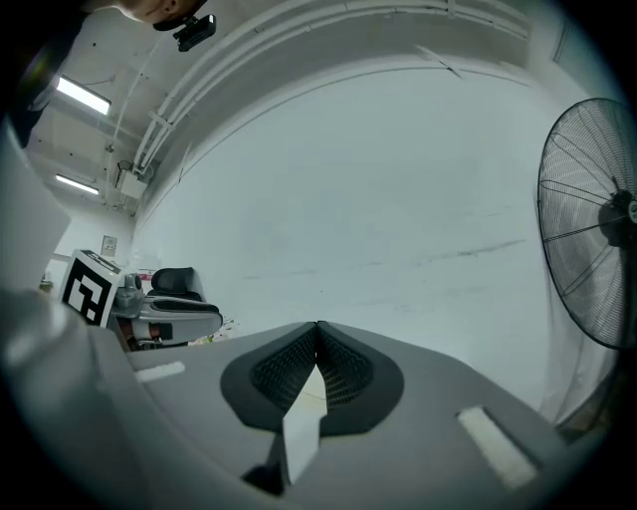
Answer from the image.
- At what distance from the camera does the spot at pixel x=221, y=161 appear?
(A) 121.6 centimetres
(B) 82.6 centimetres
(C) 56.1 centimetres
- B
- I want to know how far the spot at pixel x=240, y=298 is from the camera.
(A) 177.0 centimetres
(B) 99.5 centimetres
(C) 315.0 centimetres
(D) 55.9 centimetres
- D
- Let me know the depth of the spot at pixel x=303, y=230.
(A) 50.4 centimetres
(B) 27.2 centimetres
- A
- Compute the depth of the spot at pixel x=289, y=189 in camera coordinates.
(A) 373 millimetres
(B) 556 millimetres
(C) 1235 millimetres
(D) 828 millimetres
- B
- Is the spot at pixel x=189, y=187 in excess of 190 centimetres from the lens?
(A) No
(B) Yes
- A
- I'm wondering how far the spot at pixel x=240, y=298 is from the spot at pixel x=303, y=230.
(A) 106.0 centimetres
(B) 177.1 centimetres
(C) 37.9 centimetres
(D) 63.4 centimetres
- C
